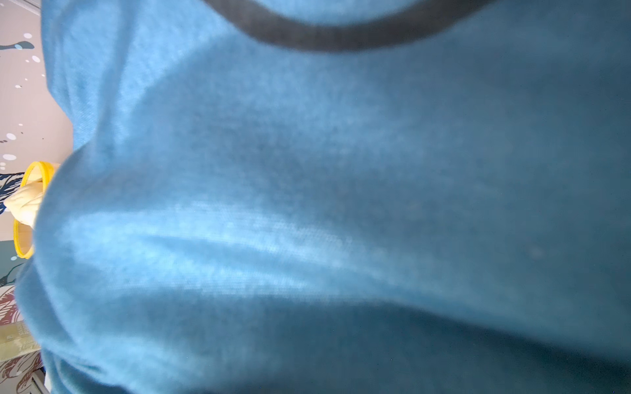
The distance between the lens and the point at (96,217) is 2.4 inches.
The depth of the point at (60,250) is 2.6 inches.
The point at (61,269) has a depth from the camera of 2.6 inches.
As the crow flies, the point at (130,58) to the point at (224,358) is 3.5 inches.
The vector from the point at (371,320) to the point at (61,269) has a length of 3.7 inches.
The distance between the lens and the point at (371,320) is 2.6 inches.
